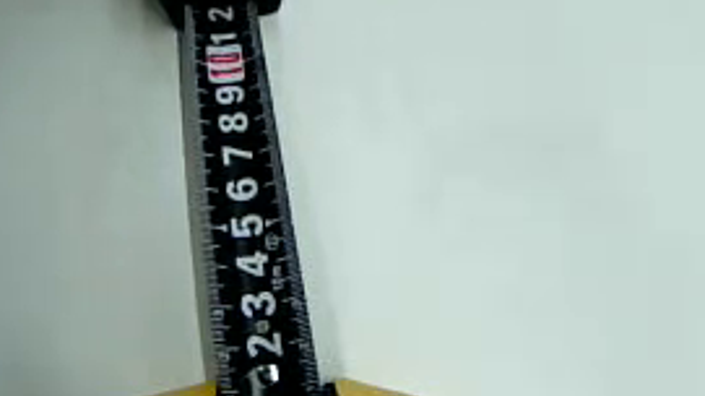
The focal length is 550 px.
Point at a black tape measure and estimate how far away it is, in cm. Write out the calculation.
Pixel: (240, 212)
Endpoints: (195, 229), (290, 213)
Span in pixels = sqrt((290 - 195)^2 + (229 - 213)^2) = 96 px
Physical span ≈ 2.4 cm
Distance from the camera = focal length * physical span / span in pixels = 550 * 2.4 / 96 = 13.8 cm
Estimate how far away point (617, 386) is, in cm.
11.9
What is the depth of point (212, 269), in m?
0.13
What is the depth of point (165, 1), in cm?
16.9
